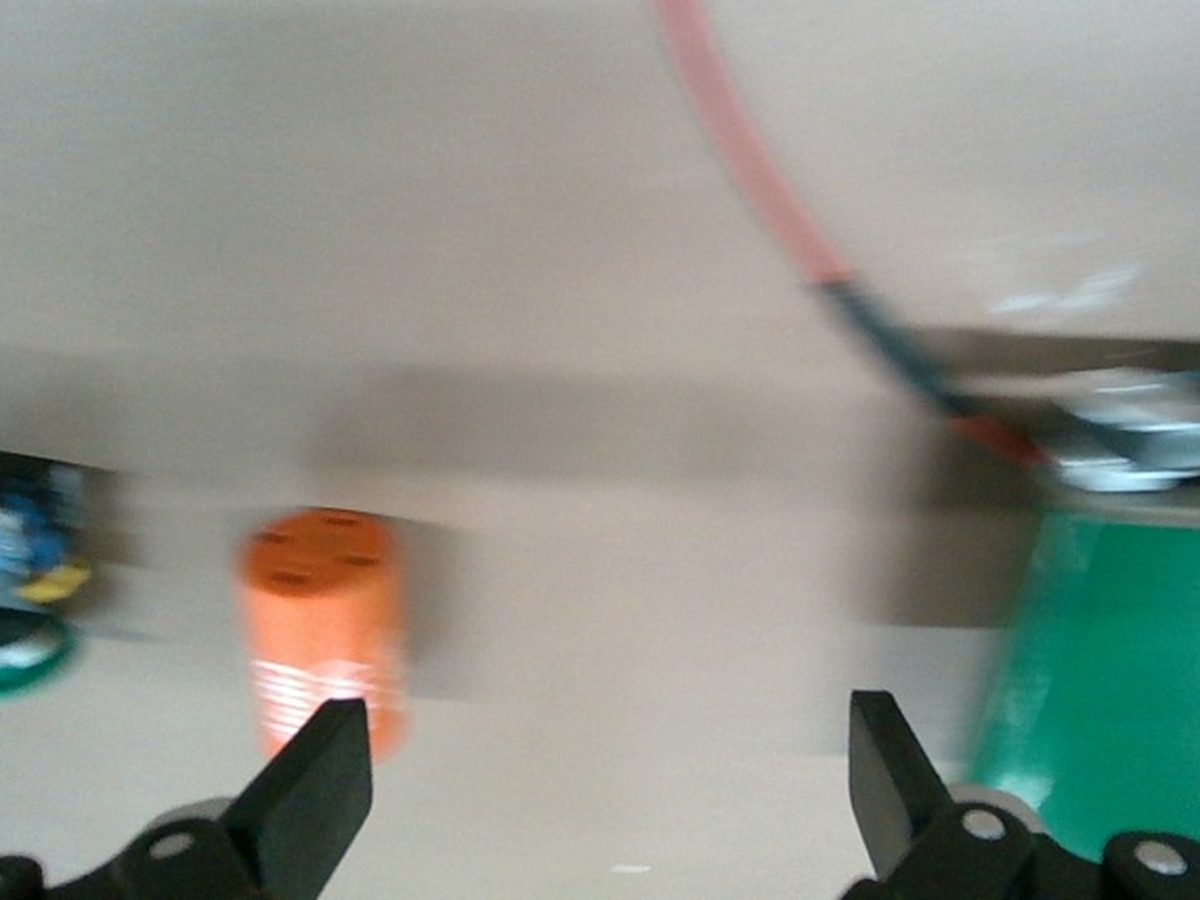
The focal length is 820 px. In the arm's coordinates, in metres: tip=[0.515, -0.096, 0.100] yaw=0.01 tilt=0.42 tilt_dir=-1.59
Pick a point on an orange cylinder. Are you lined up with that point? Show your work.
Orange cylinder: at (319, 580)
Where the gripper would land: (636, 436)
Offset right in the image ≈ -0.096 m
Offset up in the image ≈ -0.030 m
Image right, in the arm's axes = (cos(yaw), sin(yaw)) = (cos(0.01), sin(0.01)) = (1.000, 0.010)
Image up, in the arm's axes = (-sin(yaw), cos(yaw)) = (-0.010, 1.000)
Move = offset right * image right + offset up * image up = -0.096 * (1.000, 0.010) + (-0.030) * (-0.010, 1.000) = (-0.096, -0.031) m
New position = tip + move = (0.515, -0.096) + (-0.096, -0.031) = (0.419, -0.127) m
Length of the move = sqrt((-0.096)^2 + (-0.031)^2) = 0.101 m
Lined up (within 0.02 m)? 0.101 >= 0.02, so no
